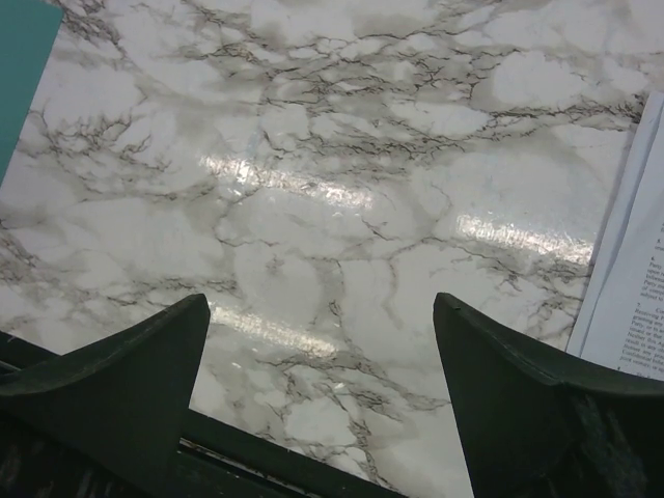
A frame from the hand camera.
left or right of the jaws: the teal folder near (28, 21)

Left.

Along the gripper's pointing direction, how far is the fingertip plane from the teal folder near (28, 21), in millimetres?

340 millimetres.

